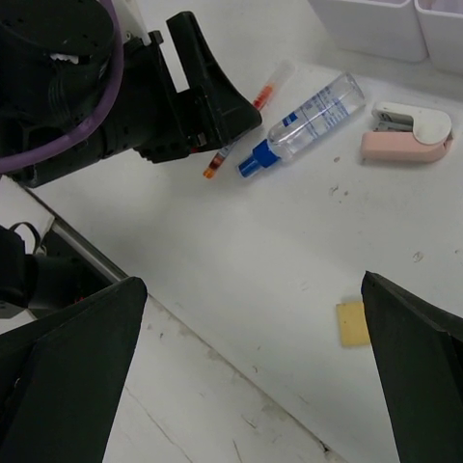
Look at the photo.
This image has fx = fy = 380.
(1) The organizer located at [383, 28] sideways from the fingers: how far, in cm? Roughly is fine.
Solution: 9 cm right
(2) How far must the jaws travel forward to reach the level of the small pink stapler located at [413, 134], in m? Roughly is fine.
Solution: around 0.15 m
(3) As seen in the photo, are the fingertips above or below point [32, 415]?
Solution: above
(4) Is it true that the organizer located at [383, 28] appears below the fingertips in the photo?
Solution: no
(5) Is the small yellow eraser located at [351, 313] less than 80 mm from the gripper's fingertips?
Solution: no
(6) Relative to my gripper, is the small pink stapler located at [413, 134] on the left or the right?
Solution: right
